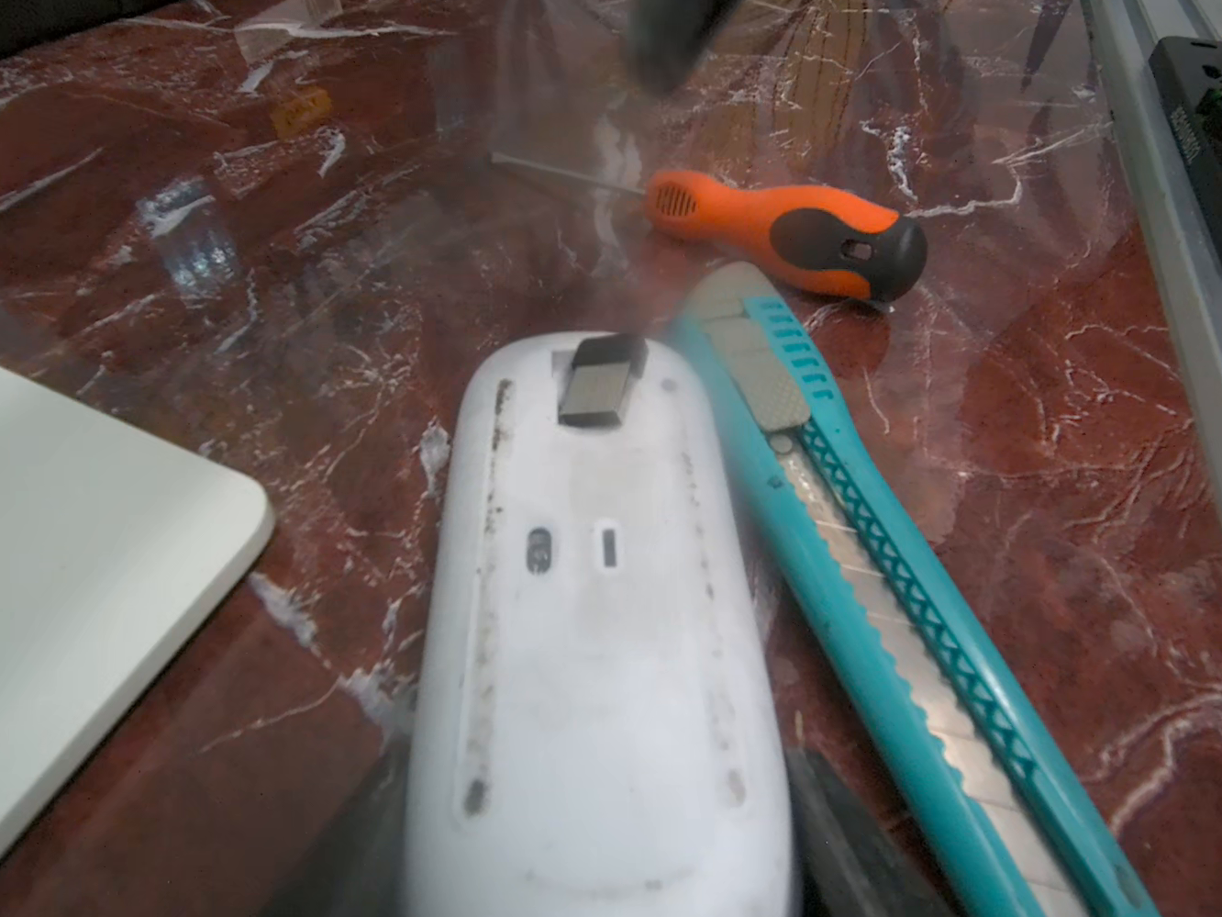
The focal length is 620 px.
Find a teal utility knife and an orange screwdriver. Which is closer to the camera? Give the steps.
Teal utility knife: pixel (1040, 874), depth ≈ 8.9 cm
Orange screwdriver: pixel (832, 242), depth ≈ 17.0 cm
Compare the depths: 8.9 < 17.0
Closer to the camera: teal utility knife
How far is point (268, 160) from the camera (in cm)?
23.7
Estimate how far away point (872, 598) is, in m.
0.12
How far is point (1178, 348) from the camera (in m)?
0.18
